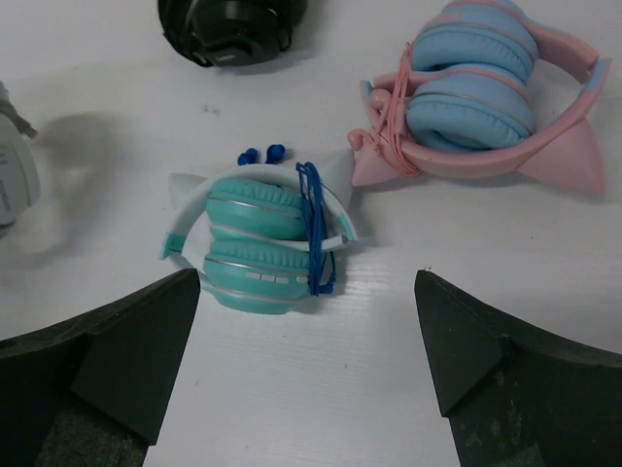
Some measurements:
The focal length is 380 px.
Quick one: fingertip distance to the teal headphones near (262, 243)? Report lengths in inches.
About 5.3 in.

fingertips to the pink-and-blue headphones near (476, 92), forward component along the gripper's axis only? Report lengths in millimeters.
About 145 mm.

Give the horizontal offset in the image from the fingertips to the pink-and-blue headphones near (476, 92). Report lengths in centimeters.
Right 10.6 cm.

